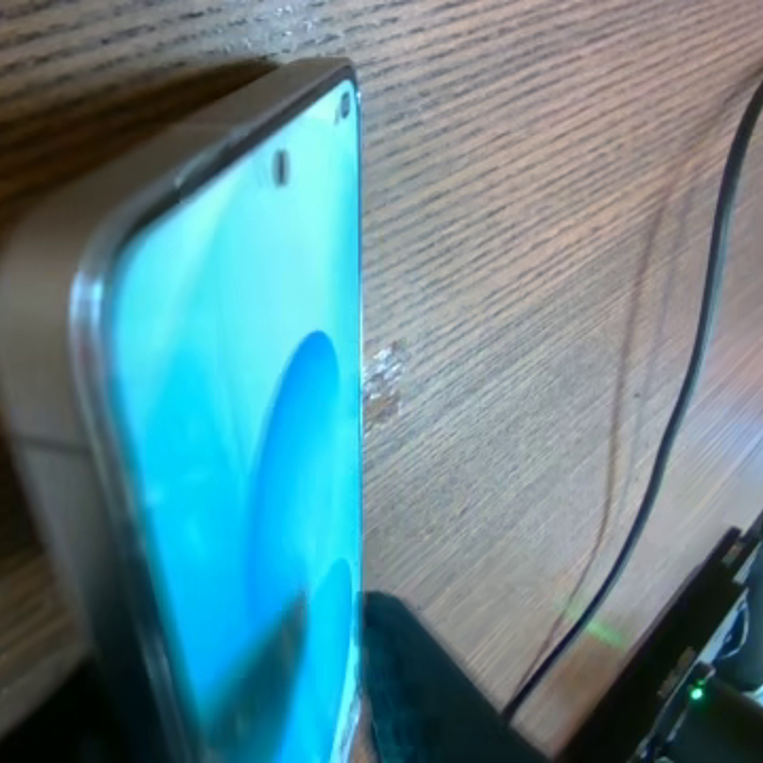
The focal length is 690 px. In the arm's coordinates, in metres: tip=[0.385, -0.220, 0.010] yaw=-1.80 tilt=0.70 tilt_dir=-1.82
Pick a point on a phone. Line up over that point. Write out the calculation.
Phone: at (185, 391)
Where the gripper would land: (176, 533)
Gap right in the picture ≈ -0.020 m
Gap up in the picture ≈ 0.049 m
Picture right, in the arm's axes = (cos(yaw), sin(yaw)) = (cos(-1.80), sin(-1.80)) = (-0.227, -0.974)
Picture up, in the arm's axes = (-sin(yaw), cos(yaw)) = (0.974, -0.227)
Move = gap right · picture right + gap up · picture up = -0.020 · (-0.227, -0.974) + 0.049 · (0.974, -0.227) = (0.052, 0.008) m
Goal = tip + move = (0.385, -0.220) + (0.052, 0.008) = (0.437, -0.212) m
Distance to move = √(0.052² + 0.008²) = 0.053 m
Lined up before the move (within 0.02 m)? 0.053 ≥ 0.02, so no
